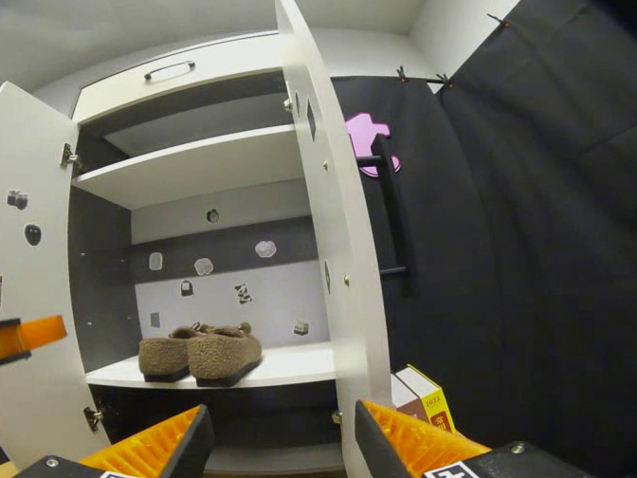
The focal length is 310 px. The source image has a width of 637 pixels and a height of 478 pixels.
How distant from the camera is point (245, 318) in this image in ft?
2.29

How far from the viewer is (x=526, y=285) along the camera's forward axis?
75.1cm

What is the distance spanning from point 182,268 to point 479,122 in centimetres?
111.2

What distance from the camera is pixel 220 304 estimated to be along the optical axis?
0.70 metres

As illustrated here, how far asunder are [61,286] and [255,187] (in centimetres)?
53.8

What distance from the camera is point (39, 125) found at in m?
0.34

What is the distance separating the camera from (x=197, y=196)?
75.7 centimetres

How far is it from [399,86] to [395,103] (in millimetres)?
119

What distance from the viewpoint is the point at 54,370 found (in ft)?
1.03

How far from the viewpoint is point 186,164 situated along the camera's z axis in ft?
1.82

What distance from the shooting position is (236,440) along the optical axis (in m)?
0.46

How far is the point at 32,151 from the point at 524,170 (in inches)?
47.33

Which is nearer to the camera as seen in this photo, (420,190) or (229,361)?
(229,361)

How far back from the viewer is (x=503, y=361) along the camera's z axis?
0.78m

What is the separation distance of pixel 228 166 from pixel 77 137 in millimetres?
364

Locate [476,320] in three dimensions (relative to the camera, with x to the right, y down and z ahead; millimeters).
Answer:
(512, 275, 839)

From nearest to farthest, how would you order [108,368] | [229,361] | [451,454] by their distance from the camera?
[451,454]
[229,361]
[108,368]

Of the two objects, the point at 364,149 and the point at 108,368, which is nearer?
the point at 108,368

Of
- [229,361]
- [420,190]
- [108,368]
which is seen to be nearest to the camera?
[229,361]

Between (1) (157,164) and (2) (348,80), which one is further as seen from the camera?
(2) (348,80)

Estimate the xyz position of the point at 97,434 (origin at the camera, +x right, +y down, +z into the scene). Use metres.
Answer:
(-0.406, 0.417, 0.336)

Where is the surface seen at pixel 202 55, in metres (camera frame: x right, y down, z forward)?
(-0.229, -0.462, 0.508)

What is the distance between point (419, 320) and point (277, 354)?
466mm
